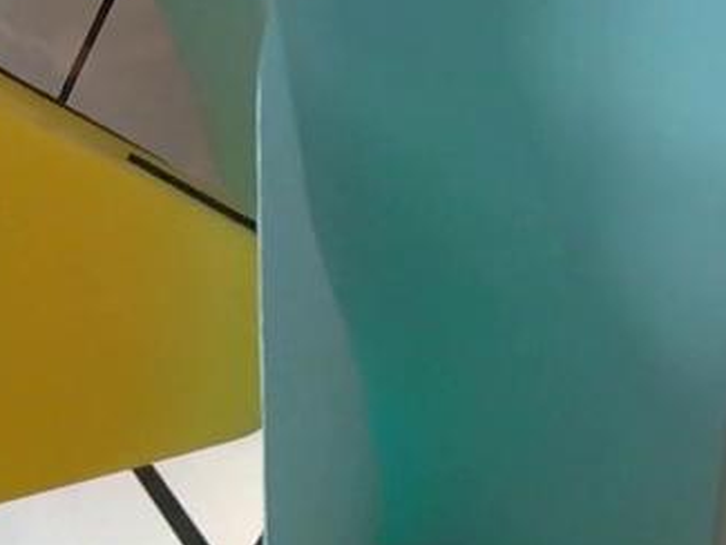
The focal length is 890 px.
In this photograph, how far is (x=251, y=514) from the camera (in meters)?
0.121

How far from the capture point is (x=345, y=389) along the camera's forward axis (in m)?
0.086

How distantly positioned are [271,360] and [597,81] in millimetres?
51

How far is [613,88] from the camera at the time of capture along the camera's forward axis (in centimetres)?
9.4

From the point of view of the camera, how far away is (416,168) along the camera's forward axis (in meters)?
0.107

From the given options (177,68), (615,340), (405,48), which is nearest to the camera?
(615,340)

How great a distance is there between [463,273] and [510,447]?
0.020 meters

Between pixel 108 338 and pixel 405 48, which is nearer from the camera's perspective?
pixel 108 338

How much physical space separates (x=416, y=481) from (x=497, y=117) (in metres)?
0.042

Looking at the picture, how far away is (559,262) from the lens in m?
0.094

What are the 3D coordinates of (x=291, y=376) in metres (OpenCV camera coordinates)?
(-0.006, 0.008, 0.069)

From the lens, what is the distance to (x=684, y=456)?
0.278 ft

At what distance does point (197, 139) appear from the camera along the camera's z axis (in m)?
0.145

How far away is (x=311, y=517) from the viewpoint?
0.223 feet

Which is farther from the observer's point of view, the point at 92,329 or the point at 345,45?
the point at 345,45

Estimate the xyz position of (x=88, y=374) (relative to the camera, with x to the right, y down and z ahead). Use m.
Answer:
(-0.019, 0.007, 0.060)

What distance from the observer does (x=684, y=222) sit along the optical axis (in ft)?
0.290

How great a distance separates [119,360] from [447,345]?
0.046 meters

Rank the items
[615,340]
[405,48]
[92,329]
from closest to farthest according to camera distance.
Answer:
1. [92,329]
2. [615,340]
3. [405,48]

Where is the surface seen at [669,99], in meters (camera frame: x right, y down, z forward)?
(0.031, -0.018, 0.091)

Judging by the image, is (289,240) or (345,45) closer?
(289,240)

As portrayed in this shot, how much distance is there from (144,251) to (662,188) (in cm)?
5.4

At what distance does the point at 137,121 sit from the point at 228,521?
0.074 meters
